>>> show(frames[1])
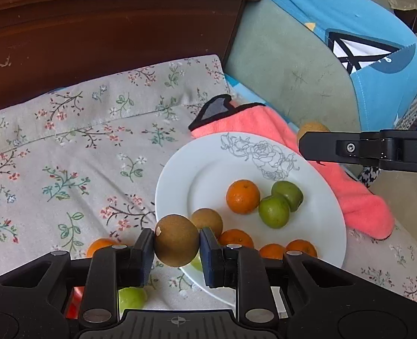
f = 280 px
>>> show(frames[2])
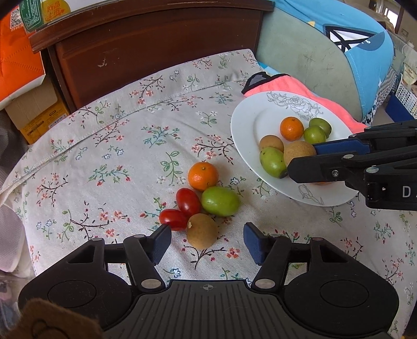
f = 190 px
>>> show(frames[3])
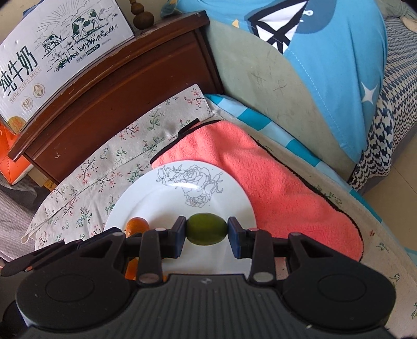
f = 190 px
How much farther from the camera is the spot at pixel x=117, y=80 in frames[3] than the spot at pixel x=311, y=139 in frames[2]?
7.6 cm
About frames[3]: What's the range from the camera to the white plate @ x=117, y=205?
26.1 cm
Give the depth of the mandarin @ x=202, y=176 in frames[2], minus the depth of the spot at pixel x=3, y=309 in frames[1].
13.7 cm
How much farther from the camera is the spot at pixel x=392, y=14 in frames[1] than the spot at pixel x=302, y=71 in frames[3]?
12.6 cm
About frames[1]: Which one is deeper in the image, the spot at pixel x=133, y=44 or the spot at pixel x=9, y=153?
the spot at pixel x=133, y=44
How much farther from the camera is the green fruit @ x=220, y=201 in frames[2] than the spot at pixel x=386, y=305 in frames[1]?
11.3 cm
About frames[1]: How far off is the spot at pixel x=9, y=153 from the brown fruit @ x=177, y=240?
23.5 cm
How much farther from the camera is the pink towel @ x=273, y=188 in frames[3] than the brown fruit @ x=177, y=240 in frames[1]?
5.5 cm
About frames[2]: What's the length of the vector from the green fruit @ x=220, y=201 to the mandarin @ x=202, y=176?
3.1 cm
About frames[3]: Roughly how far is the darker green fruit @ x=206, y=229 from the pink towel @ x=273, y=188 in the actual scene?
9.6 cm
